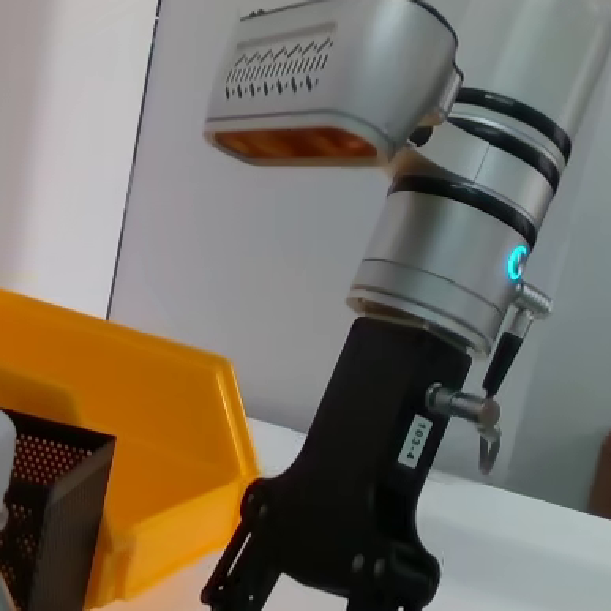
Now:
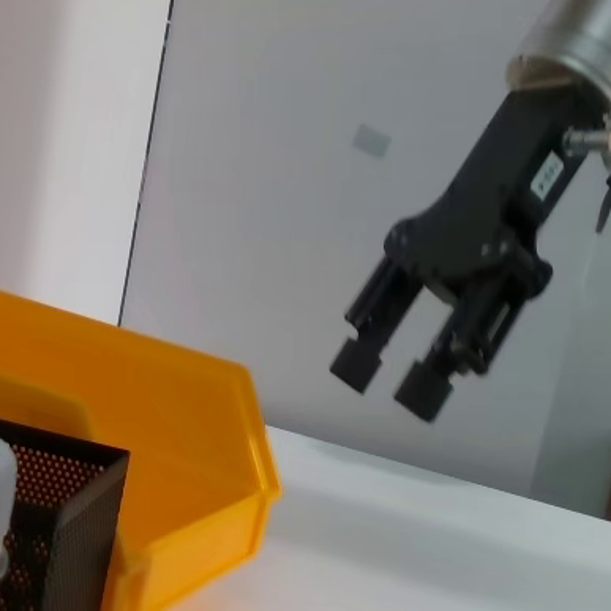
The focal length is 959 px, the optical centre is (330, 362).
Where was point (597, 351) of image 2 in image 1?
[581, 348]
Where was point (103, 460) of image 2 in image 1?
[91, 445]
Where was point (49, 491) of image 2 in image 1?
[40, 473]
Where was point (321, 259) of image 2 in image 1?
[304, 256]
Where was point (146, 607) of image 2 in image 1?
[131, 583]
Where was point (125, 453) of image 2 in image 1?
[112, 439]
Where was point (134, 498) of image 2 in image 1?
[121, 484]
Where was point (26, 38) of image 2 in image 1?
[17, 40]
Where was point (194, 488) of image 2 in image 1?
[179, 474]
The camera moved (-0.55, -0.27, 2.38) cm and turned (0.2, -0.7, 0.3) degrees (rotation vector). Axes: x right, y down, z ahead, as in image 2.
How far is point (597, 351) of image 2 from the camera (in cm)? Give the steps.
In image 1: (581, 348)
Lens distortion: small
With the camera's turn undone = (581, 348) rotated by (-0.2, 0.7, -0.3) degrees = (593, 350)
Shift in x = 593 − 597 = -4 px, too small to triangulate
Depth by eye ≈ 269.7 cm
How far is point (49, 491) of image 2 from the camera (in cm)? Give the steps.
In image 1: (40, 473)
Lens distortion: small
With the camera's turn undone = (40, 473) rotated by (-0.2, 0.7, -0.3) degrees = (53, 477)
Shift in y = 477 − 491 = -14 px
Pixels from centre = 477 − 362 = 115 px
Depth = (focal length × move down − pixels from centre × move ahead) / shift = (959 × (-0.27) − 115 × 2.38) / (-14) = (-258.93 − 273.7) / (-14) = -532.63 / (-14) = 38.0 cm
